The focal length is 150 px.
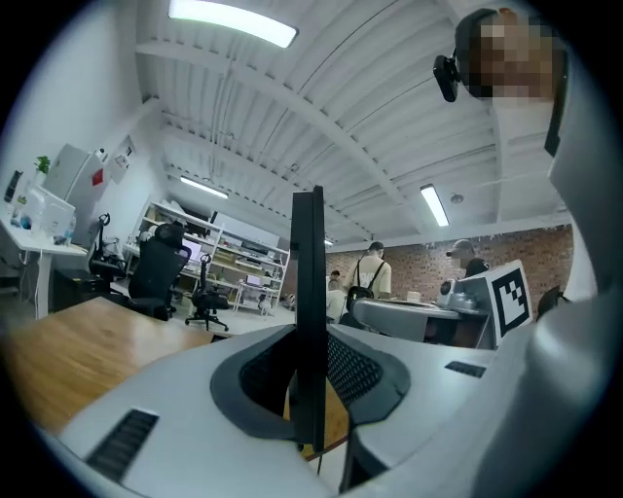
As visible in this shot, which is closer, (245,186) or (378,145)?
(378,145)

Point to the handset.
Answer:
[308, 291]

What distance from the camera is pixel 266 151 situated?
2.131 m

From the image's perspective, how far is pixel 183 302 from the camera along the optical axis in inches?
87.62

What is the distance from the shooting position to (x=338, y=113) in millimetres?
1353

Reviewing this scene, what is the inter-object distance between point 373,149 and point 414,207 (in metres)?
1.611

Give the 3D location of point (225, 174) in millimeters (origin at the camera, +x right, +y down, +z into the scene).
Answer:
(-1964, -1615, 2858)

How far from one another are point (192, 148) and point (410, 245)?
17.145 feet

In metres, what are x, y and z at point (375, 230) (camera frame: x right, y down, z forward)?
(1.787, -0.449, 3.977)

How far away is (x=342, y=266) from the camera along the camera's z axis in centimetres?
479.2

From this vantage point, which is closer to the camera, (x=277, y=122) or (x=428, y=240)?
(x=277, y=122)

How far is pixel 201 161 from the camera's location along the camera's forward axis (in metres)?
2.489

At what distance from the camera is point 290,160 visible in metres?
2.269

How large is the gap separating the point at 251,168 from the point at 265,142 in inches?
24.77

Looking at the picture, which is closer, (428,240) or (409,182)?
(409,182)

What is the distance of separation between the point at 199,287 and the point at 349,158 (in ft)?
9.937

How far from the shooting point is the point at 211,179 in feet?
10.138

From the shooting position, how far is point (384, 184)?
2.058 m
